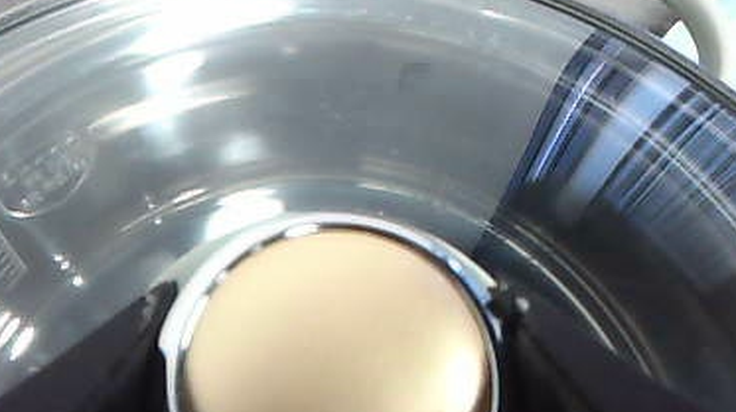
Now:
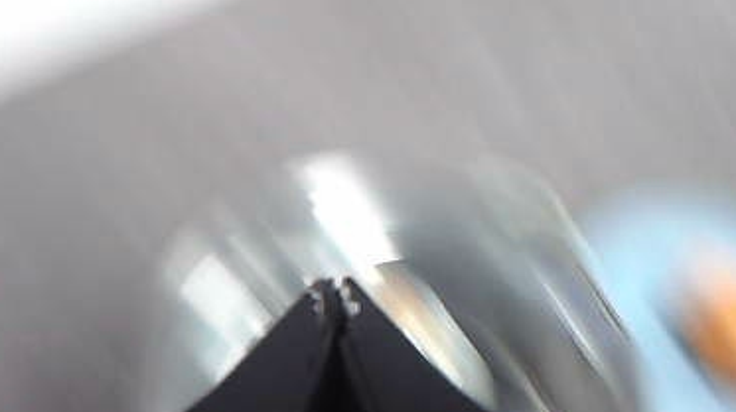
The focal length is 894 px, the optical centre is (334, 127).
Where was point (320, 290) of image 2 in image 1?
on the gripper
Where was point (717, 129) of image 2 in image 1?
out of view
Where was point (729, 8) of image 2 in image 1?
out of view
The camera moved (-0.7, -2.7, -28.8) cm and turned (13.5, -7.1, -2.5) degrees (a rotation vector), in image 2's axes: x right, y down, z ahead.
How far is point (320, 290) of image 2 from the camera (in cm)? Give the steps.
In image 1: it moves with the camera, so can't triangulate
Estimated depth ≈ 12.7 cm
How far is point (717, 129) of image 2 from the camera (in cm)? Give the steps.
In image 1: out of view, so can't triangulate
Estimated depth ≈ 70.9 cm
